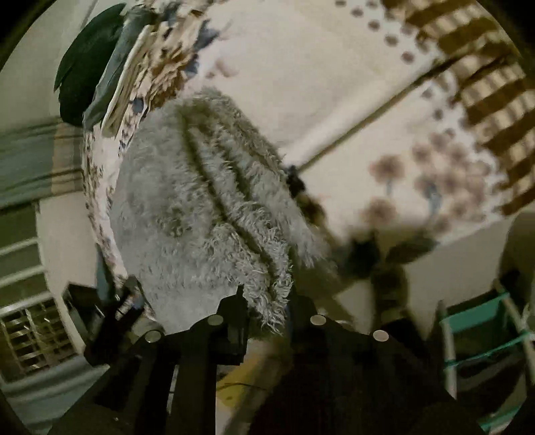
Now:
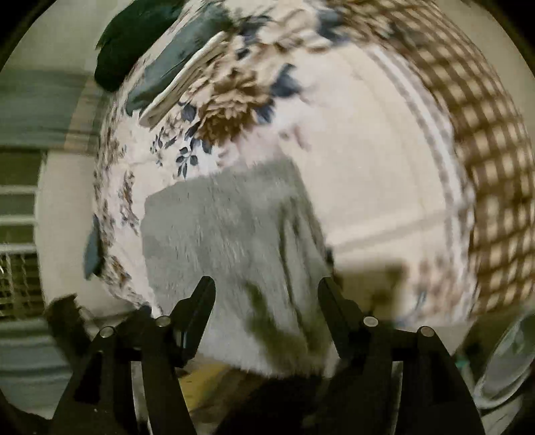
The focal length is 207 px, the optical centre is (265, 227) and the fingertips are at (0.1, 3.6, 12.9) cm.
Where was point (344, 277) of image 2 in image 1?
[323, 200]
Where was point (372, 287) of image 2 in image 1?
[363, 203]
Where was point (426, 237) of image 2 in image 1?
[405, 113]
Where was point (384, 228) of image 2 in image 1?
[346, 119]
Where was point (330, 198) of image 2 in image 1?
[273, 112]
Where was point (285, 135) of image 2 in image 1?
[210, 74]
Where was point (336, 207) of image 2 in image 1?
[283, 120]
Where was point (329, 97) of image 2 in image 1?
[243, 24]
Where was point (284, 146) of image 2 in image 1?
[213, 85]
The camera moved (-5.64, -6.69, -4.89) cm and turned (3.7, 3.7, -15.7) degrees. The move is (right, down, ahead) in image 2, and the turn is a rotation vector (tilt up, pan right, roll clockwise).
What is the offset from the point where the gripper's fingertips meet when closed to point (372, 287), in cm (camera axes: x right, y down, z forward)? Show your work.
In image 1: (363, 203)
Lens distortion: too large to triangulate
Depth ≈ 23.0 cm
Right of the camera ≈ 13.7 cm
Down from the camera ≈ 7.8 cm
Offset = (right, down, depth) - fingertips = (13.7, 7.8, 23.0) - (0.1, 3.6, 12.9) = (13.6, 4.2, 10.1) cm
Between the fingers? no
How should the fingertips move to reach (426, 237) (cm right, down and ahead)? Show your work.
In image 1: (405, 113)
Lens distortion: too large to triangulate
Depth ≈ 19.1 cm
Right of the camera ≈ 19.3 cm
Down from the camera ≈ 1.2 cm
Offset = (right, down, depth) - fingertips = (19.3, 1.2, 19.1) - (0.1, 3.6, 12.9) = (19.2, -2.4, 6.2) cm
Between the fingers? no
